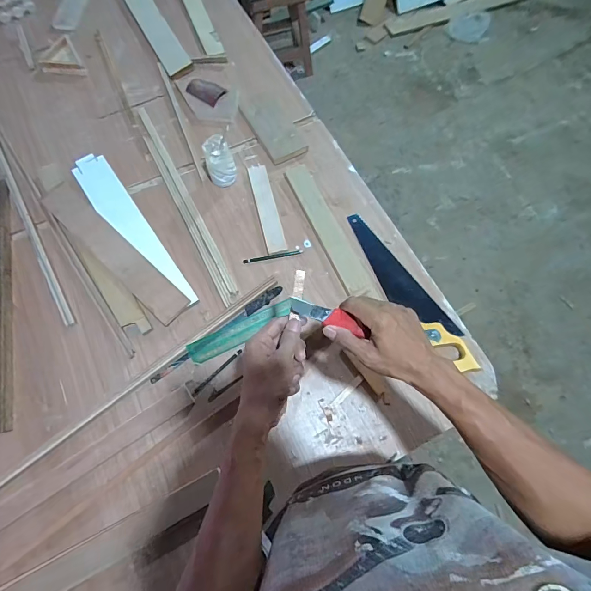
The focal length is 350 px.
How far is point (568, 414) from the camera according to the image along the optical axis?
4.635ft

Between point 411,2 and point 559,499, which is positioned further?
point 411,2

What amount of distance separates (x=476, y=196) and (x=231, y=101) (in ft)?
4.215

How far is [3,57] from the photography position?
0.954 metres

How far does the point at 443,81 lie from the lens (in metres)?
1.893

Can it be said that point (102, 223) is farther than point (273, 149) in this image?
No

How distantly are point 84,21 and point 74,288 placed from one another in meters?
0.790

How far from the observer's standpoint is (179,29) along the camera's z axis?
0.977 meters

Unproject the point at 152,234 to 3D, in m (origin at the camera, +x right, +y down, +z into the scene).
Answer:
(-0.314, -0.134, 0.776)

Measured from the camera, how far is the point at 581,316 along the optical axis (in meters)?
1.496

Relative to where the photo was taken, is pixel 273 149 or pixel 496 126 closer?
pixel 273 149

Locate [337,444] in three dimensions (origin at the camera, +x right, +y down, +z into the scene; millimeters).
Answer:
(78, 276, 656)

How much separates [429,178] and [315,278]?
1277 mm

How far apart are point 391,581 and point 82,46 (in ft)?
4.237

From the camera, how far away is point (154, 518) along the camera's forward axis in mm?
599

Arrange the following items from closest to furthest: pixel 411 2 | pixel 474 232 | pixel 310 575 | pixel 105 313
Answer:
pixel 310 575 → pixel 105 313 → pixel 474 232 → pixel 411 2

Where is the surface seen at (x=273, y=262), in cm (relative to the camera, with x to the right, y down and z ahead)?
(-4.7, -7.1, 76.7)

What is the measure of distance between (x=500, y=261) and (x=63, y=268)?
5.440 ft

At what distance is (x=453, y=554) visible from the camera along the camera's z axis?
0.255m

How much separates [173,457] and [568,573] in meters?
0.594

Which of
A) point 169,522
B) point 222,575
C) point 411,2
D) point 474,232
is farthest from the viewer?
point 411,2

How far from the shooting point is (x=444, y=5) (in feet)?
6.651

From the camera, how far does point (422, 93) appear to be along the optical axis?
1.908 meters
